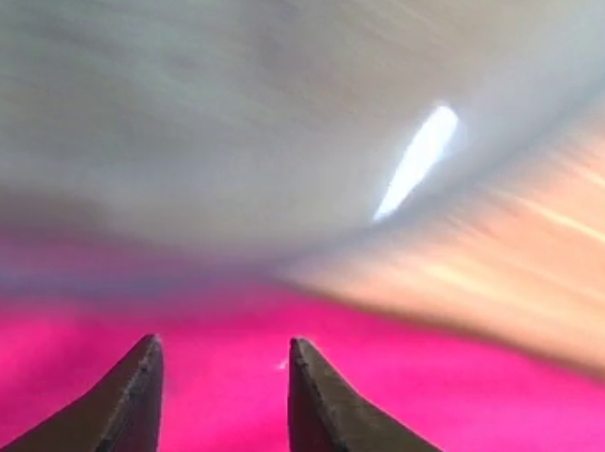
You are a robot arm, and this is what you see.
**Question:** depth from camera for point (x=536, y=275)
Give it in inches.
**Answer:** Its depth is about 9.6 inches.

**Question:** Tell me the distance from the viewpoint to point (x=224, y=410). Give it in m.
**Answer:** 0.202 metres.

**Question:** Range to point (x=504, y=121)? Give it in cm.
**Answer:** Close to 20.0 centimetres.

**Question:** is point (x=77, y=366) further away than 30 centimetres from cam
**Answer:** No.

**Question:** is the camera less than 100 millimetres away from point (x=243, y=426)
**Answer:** No.

